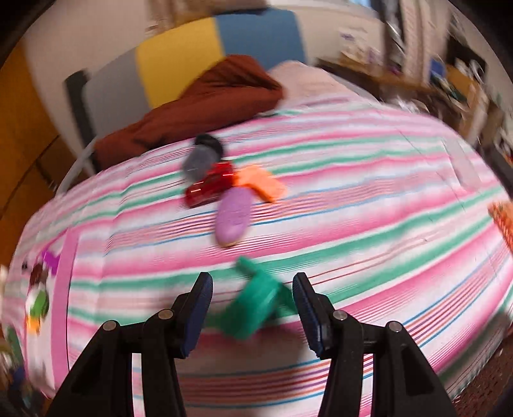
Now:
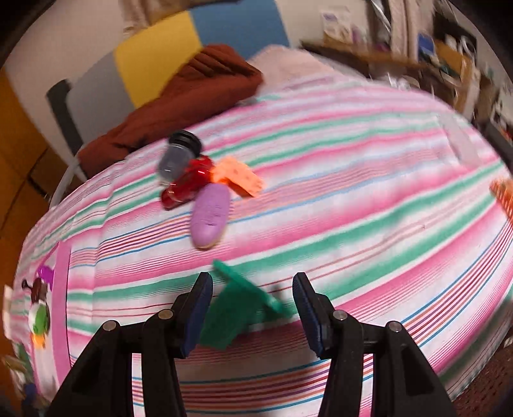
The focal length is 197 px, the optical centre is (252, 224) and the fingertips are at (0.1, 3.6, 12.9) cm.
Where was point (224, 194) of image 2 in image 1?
[247, 198]
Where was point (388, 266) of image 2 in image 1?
[392, 273]
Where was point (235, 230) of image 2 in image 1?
[257, 232]
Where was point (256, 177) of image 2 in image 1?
[278, 185]
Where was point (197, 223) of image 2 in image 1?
[222, 222]
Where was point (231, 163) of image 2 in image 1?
[255, 170]
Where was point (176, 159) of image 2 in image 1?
[200, 161]
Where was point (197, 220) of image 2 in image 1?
[221, 219]
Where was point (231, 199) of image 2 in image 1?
[254, 203]
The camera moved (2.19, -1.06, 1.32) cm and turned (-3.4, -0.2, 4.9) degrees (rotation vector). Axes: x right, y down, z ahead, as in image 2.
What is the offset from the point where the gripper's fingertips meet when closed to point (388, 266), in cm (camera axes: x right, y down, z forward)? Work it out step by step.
In image 1: (392, 273)
Lens distortion: noticeable, but triangulation still works here
Without the rotation = (392, 273) rotated by (3.4, 0.2, -4.9) degrees = (395, 249)
Disparity in y = 249 − 266 = -17 px
Pixels from centre = 249 − 224 = 25 px
Depth = (focal length × move down − pixels from centre × move ahead) / disparity = (197 × (-1.06) − 25 × 1.32) / (-17) = (-208.82 − 33) / (-17) = -241.82 / (-17) = 14.2 cm
Right of the camera ≈ 12.1 cm
Down from the camera ≈ 3.8 cm
Offset = (right, down, depth) − fingertips = (12.1, 3.8, 14.2) − (0.1, 3.6, 12.9) = (12.0, 0.2, 1.3) cm
If I closed now, would that point be between the fingertips? no
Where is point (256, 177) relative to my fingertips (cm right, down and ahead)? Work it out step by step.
In image 1: (278, 185)
Lens distortion: small
Without the rotation = (278, 185) rotated by (3.4, 0.2, -4.9) degrees = (275, 171)
Disparity in x = 275 − 256 = 19 px
Pixels from centre = 275 − 252 = 23 px
Depth = (focal length × move right − pixels from centre × move ahead) / disparity = (197 × 2.19 − 23 × 1.32) / 19 = (431.43 − 30.36) / 19 = 401.07 / 19 = 21.1 cm
Right of the camera = (x − centre x) × depth / focal length = (256 − 252) × 21.1 / 197 = 0.4 cm
Down from the camera = (y − centre y) × depth / focal length = (177 − 224) × 21.1 / 197 = -5.0 cm
Offset = (right, down, depth) − fingertips = (0.4, -5.0, 21.1) − (0.1, 3.6, 12.9) = (0.3, -8.6, 8.2) cm
If I closed now, would that point be between the fingertips? no
